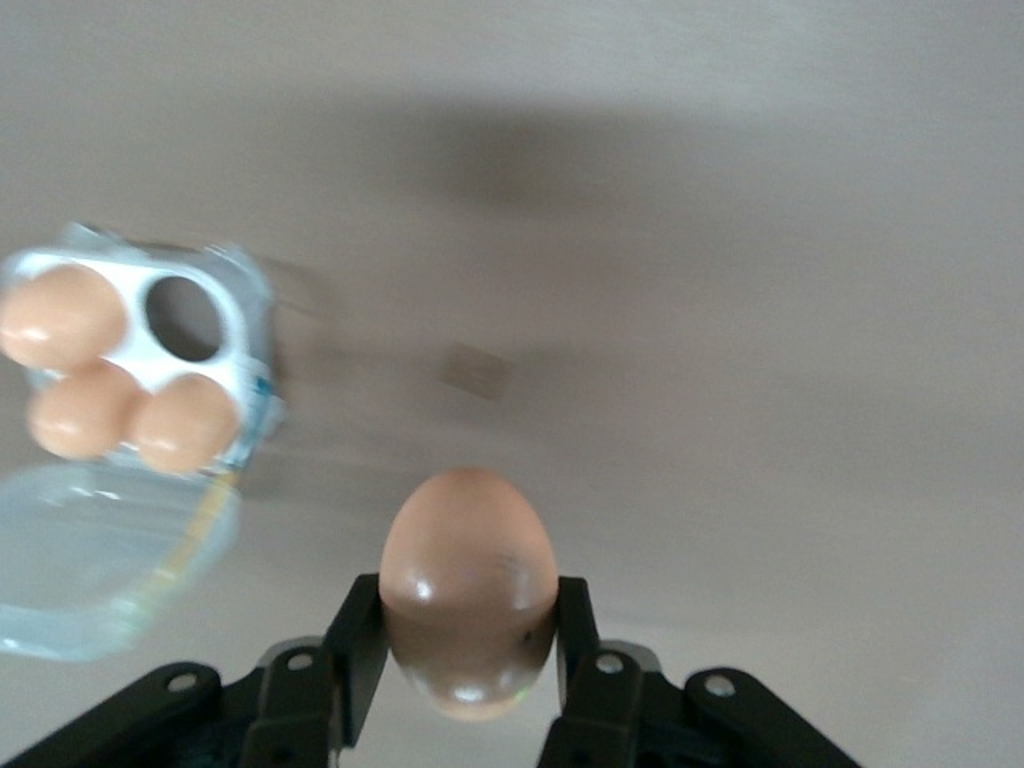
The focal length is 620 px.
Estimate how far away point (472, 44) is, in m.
0.235
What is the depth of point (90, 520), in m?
0.301
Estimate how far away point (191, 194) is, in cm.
27.2
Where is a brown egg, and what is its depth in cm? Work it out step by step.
Pixel: (471, 584)
Edges: (453, 716), (480, 469)
Apparent size = sqrt((480 - 453)^2 + (716 - 469)^2) = 248 px
Real size: about 5.6 cm
Distance from the camera = focal length * real size / apparent size = 620 * 5.6 / 248 = 14.0 cm
